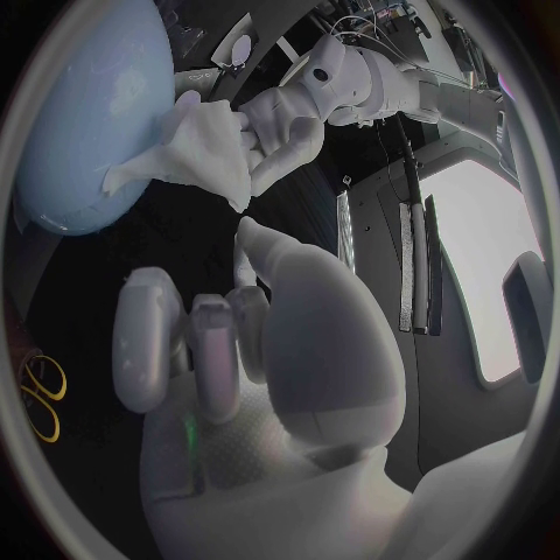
distance from the surface at <373, 222> to the surface at <138, 243> (metres)? Reply in plain English.
The real-world distance between the surface at <373, 222> and the surface at <138, 243> is approximately 2.32 m.
Judging from the image, how far is the surface at <315, 166> from the surface at <340, 212> (metres)? Reply in plain English.
The distance separating the surface at <315, 166> and the surface at <340, 212> is roughly 0.73 m.
What's the length of the vector from the surface at <305, 219> to the surface at <351, 218> (metres)? Reply in plain English.
In the real scene, the surface at <305, 219> and the surface at <351, 218> are separated by 1.09 m, point to point.
How much farther off is the surface at <305, 219> than the surface at <138, 243> (metres)? Reply in plain English.
Along the optical axis, the surface at <305, 219> is offset behind the surface at <138, 243> by 1.06 m.
What's the distance to the surface at <373, 222> from the camera position (metres)? Reply in plain English.
The depth of the surface at <373, 222> is 1.79 m.
Where along the depth axis is the surface at <351, 218>, counting from the camera (metres)? Reply in plain English.
The camera is separated from the surface at <351, 218> by 2.16 m.
